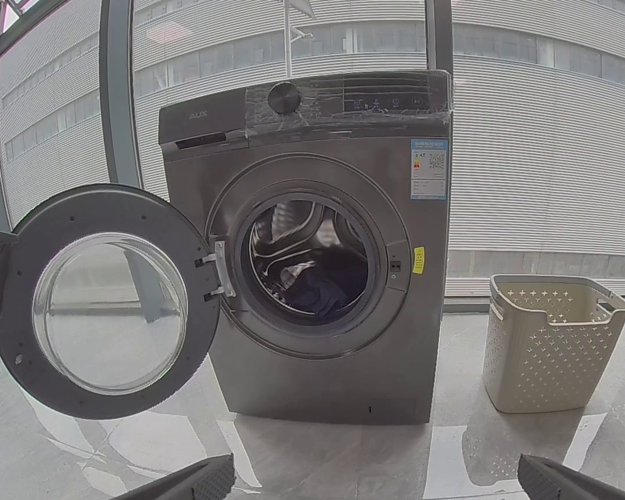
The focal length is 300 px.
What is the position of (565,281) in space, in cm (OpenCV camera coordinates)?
(78.7, 7.0, 74.5)

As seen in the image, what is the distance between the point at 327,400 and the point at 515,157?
1211 mm

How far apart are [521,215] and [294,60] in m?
1.197

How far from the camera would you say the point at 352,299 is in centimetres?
68.2

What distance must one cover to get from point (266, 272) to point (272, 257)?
0.042 m

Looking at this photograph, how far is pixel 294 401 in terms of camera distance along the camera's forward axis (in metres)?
0.751

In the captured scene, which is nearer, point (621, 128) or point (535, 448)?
point (535, 448)

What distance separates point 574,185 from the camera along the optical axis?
42.11 inches

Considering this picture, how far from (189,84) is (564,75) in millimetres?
1645

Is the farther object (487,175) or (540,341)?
(487,175)

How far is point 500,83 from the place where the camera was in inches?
40.60

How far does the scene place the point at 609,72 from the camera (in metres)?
0.874

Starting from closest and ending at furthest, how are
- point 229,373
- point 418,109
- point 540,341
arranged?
1. point 418,109
2. point 540,341
3. point 229,373

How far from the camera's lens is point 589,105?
950 mm

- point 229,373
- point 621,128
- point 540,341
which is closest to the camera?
point 540,341

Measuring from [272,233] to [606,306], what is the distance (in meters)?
0.956

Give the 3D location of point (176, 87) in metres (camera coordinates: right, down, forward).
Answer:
(-0.663, -0.785, 1.371)

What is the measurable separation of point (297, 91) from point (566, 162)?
124.6 cm

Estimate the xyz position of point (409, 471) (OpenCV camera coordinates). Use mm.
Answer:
(214, 515, 561)

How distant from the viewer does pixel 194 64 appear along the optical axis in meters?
1.323

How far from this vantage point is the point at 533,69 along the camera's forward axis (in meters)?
0.977

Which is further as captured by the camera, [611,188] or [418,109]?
[611,188]

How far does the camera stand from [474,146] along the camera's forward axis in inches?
44.66
